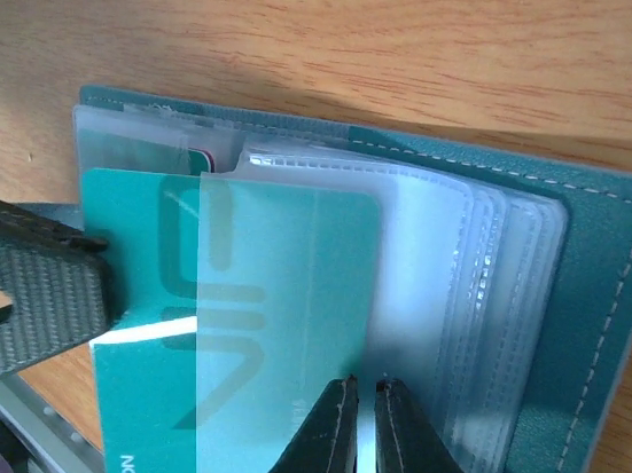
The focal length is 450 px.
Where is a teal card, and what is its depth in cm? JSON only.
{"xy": [271, 263], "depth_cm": 8.7}
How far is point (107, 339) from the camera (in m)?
0.089
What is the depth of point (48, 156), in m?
0.169
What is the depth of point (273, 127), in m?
0.102
